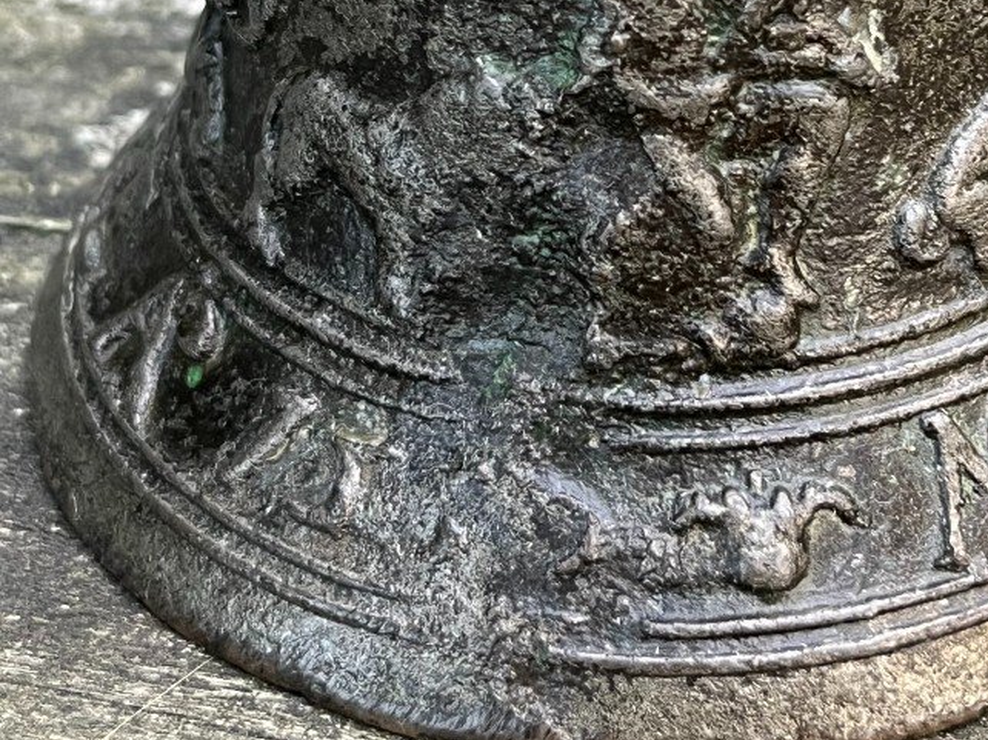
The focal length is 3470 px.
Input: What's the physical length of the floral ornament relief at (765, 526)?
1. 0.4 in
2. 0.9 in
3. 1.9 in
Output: 1
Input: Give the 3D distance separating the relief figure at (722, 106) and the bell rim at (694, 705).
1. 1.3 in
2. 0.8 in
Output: 1
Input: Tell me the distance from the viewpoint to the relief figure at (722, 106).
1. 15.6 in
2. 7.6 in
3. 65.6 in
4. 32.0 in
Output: 2
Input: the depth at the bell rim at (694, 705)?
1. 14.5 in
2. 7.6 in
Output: 2
